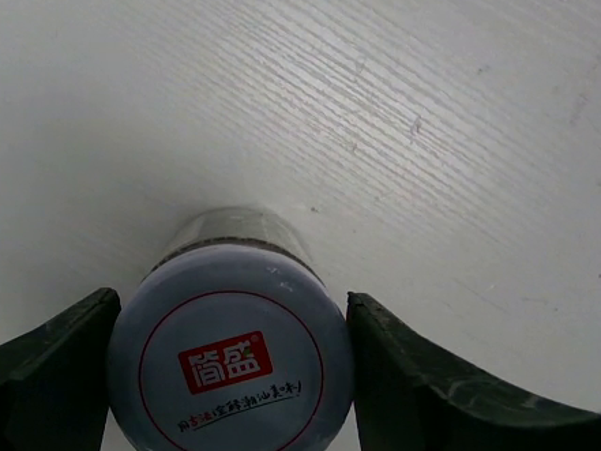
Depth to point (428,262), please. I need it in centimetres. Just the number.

22.5

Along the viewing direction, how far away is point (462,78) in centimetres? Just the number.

21.6

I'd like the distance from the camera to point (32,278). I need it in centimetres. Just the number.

21.1

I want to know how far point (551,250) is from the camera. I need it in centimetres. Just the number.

22.9

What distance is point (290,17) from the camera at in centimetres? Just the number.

20.7

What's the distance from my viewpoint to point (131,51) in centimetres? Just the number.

20.3

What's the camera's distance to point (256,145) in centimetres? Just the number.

21.2

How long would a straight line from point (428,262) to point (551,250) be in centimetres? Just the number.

5.1

